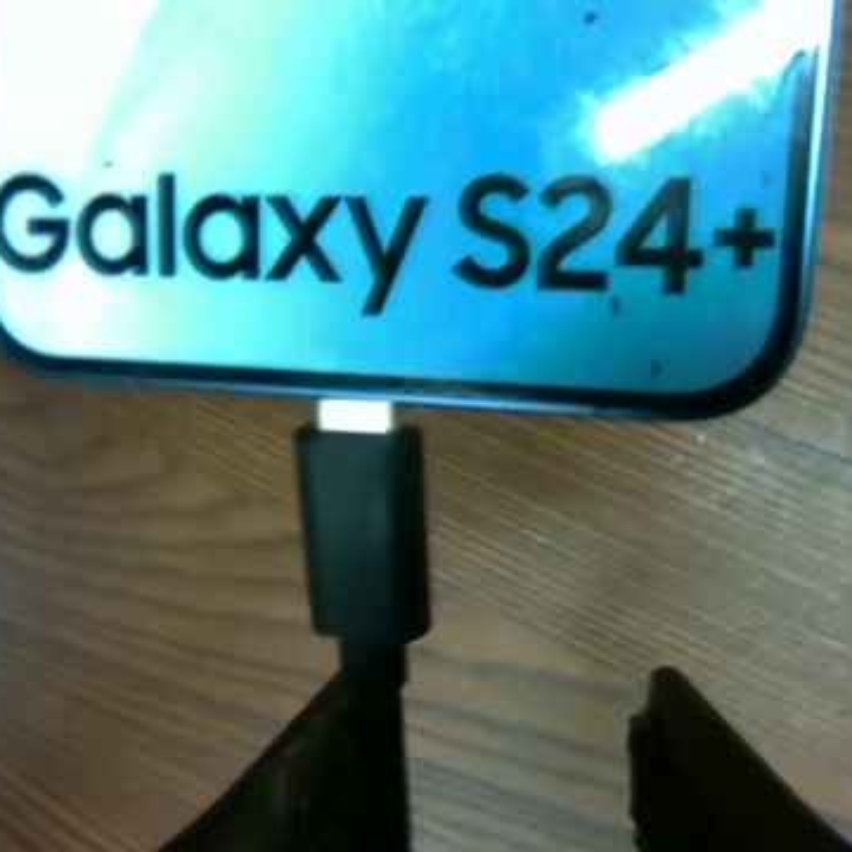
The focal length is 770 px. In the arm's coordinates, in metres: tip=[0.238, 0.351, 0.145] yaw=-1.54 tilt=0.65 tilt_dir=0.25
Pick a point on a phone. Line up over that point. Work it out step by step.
Phone: at (439, 202)
Where the gripper would land: (610, 628)
Offset right in the image ≈ 0.000 m
Offset up in the image ≈ 0.044 m
Image right, in the arm's axes = (cos(yaw), sin(yaw)) = (cos(-1.54), sin(-1.54)) = (0.031, -1.000)
Image up, in the arm's axes = (-sin(yaw), cos(yaw)) = (1.000, 0.031)
Move = offset right × image right + offset up × image up = 0.000 × (0.031, -1.000) + 0.044 × (1.000, 0.031) = (0.044, 0.001) m
New position = tip + move = (0.238, 0.351) + (0.044, 0.001) = (0.282, 0.352) m
Length of the move = √(0.044² + 0.001²) = 0.044 m
Lined up to begin with (within 0.02 m)? 0.044 ≥ 0.02, so no
